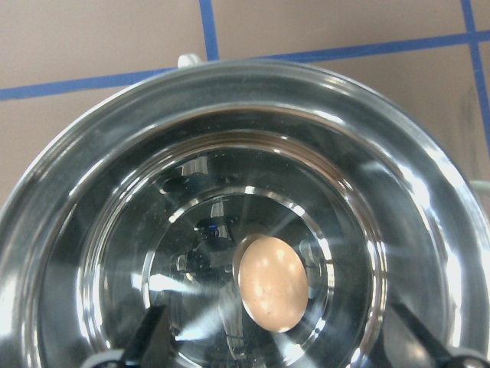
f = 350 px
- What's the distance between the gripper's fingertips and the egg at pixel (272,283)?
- About 2.7 inches straight-line.
